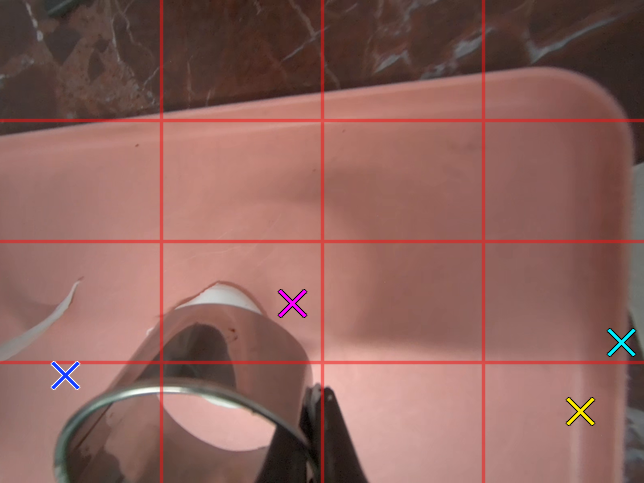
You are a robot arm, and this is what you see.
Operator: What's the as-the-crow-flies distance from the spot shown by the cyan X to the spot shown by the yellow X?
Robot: approximately 0.034m
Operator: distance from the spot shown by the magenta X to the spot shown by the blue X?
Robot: approximately 0.170m
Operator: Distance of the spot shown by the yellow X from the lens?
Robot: approximately 0.120m
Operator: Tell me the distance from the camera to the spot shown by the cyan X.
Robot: approximately 0.109m
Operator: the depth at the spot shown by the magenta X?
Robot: approximately 0.144m
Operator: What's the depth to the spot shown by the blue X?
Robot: approximately 0.175m
